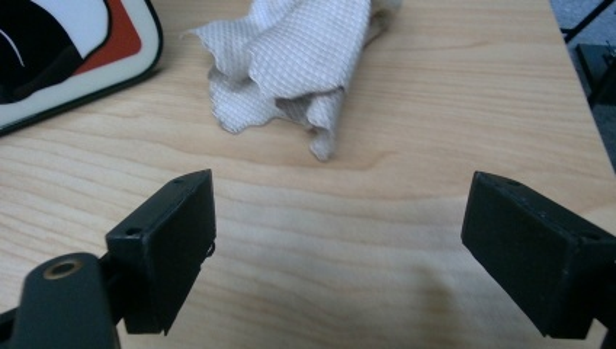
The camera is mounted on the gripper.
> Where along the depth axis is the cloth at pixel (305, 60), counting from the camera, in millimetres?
135 mm
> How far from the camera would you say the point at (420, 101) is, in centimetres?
16.4 cm
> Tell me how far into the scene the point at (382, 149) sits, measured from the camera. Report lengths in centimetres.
14.7 cm
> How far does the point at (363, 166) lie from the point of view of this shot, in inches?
5.6 in
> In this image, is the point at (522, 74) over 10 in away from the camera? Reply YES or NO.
NO
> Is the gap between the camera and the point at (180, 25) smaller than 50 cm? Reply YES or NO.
YES
